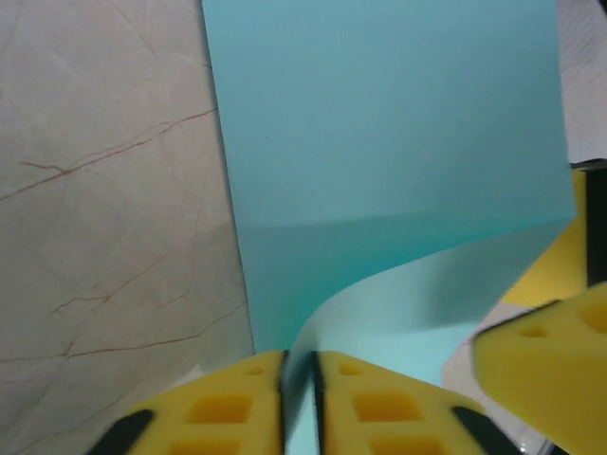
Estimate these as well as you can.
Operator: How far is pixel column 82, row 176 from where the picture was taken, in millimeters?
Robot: ~80 mm
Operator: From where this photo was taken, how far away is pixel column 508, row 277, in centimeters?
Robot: ~13.9 cm
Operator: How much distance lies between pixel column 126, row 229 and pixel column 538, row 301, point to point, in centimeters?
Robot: ~14.7 cm
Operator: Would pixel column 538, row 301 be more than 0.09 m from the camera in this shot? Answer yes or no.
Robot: yes
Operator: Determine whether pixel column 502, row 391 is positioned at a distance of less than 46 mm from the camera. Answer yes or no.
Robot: no
